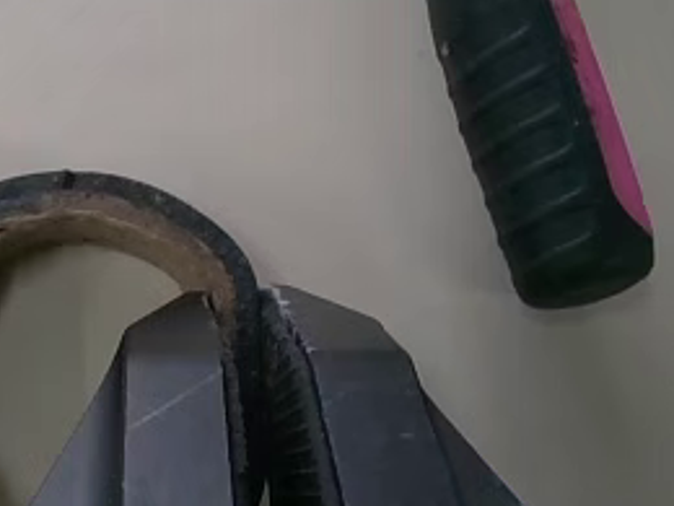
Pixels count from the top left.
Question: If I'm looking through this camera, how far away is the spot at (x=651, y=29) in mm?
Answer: 125

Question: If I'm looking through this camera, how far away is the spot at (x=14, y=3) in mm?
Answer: 114

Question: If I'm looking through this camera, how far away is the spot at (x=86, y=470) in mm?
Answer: 68

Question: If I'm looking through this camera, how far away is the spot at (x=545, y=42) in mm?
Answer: 109

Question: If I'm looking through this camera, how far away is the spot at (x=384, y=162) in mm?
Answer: 115

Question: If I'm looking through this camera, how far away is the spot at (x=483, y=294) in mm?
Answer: 112

